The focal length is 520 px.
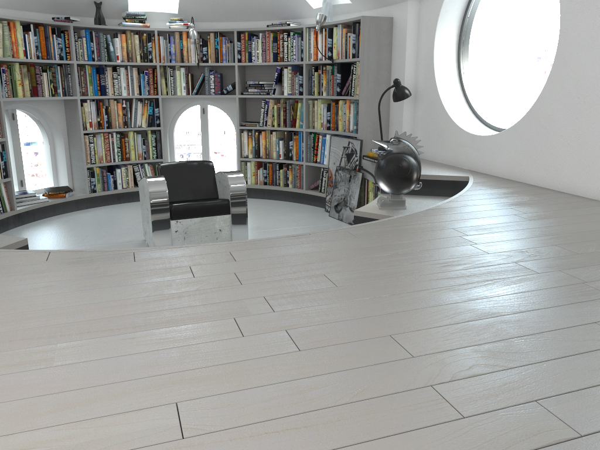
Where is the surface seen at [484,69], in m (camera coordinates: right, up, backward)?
(10.77, 8.15, -30.25)

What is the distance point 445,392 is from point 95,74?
18.9 ft

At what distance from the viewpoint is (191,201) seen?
14.5ft

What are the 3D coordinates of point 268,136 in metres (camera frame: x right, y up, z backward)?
(-0.38, 0.90, -6.36)

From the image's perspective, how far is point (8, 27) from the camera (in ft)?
16.7

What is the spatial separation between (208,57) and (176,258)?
186 inches

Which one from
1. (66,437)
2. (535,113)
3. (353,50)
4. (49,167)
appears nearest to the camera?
(66,437)

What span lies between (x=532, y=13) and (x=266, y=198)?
28.3 metres

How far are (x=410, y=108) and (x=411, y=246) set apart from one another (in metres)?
3.12

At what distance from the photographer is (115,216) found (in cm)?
570

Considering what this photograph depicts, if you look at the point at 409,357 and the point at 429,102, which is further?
the point at 429,102

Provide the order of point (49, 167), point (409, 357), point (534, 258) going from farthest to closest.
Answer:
point (49, 167), point (534, 258), point (409, 357)

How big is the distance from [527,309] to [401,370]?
1.96ft

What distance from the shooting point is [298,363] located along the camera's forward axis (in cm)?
134

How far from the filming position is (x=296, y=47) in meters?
5.93

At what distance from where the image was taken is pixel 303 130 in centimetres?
607

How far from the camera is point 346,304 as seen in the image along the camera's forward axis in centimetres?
170

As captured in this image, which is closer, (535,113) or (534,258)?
(534,258)

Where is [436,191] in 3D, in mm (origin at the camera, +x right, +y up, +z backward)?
(1101, 142, -4196)

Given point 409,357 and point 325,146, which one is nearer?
point 409,357

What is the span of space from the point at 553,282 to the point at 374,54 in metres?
3.76

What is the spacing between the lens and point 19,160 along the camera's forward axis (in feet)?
30.6

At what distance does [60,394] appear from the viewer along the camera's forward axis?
1.21 m
